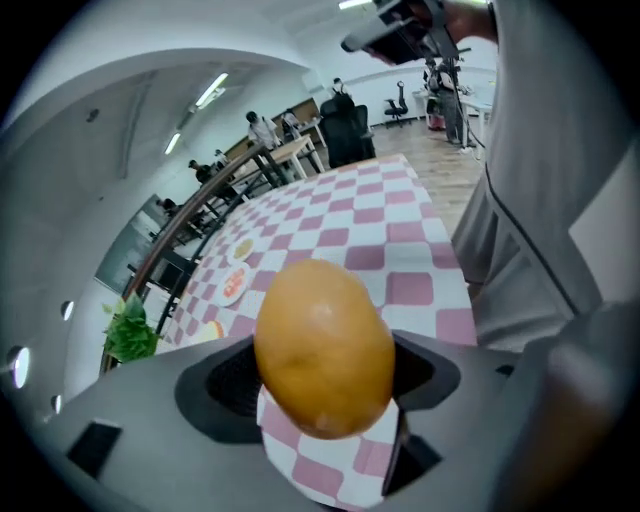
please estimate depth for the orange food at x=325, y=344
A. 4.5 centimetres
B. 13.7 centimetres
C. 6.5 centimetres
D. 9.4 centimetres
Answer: C. 6.5 centimetres
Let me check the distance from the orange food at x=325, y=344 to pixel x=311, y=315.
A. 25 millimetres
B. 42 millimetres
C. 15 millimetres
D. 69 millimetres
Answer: C. 15 millimetres
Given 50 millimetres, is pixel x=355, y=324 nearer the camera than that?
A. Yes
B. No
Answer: B. No
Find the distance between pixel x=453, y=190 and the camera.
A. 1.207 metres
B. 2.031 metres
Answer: A. 1.207 metres
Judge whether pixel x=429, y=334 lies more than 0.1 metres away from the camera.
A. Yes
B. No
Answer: A. Yes
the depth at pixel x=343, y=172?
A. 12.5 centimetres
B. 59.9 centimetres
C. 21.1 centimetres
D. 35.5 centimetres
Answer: B. 59.9 centimetres
